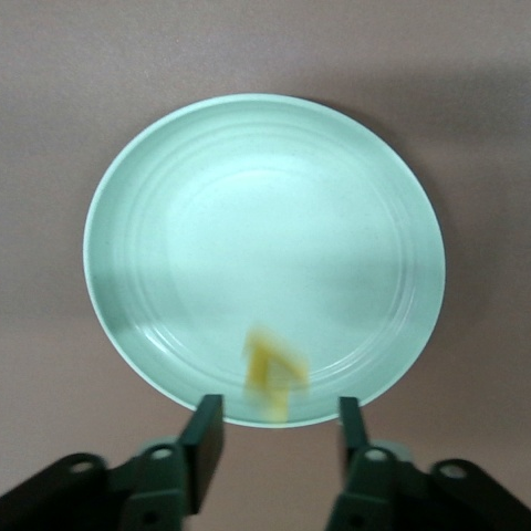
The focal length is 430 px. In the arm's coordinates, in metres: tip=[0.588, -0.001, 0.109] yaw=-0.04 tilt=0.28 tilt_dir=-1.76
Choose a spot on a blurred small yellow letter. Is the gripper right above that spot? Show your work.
Blurred small yellow letter: pixel (274, 373)
Spot straight below the gripper: (296, 308)
Error right in the image ≈ -0.015 m
Error up in the image ≈ -0.048 m
Image right, in the arm's axes = (cos(yaw), sin(yaw)) = (cos(-0.04), sin(-0.04)) = (0.999, -0.040)
Image up, in the arm's axes = (-sin(yaw), cos(yaw)) = (0.040, 0.999)
Move = error right × image right + error up × image up = -0.015 × (0.999, -0.040) + (-0.048) × (0.040, 0.999) = (-0.017, -0.047) m
Goal = tip + move = (0.588, -0.001) + (-0.017, -0.047) = (0.571, -0.048) m
Length of the move = √((-0.017)² + (-0.047)²) = 0.050 m
Lined up (within 0.02 m)? 0.050 ≥ 0.02, so no
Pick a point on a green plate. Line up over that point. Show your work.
Green plate: pixel (170, 198)
Spot straight below the gripper: (296, 308)
Error right in the image ≈ -0.069 m
Error up in the image ≈ 0.069 m
Image right, in the arm's axes = (cos(yaw), sin(yaw)) = (cos(-0.04), sin(-0.04)) = (0.999, -0.040)
Image up, in the arm's axes = (-sin(yaw), cos(yaw)) = (0.040, 0.999)
Move = error right × image right + error up × image up = -0.069 × (0.999, -0.040) + 0.069 × (0.040, 0.999) = (-0.066, 0.072) m
Goal = tip + move = (0.588, -0.001) + (-0.066, 0.072) = (0.522, 0.071) m
Length of the move = √((-0.066)² + 0.072²) = 0.098 m
Lined up already (within 0.02 m)? 0.098 ≥ 0.02, so no
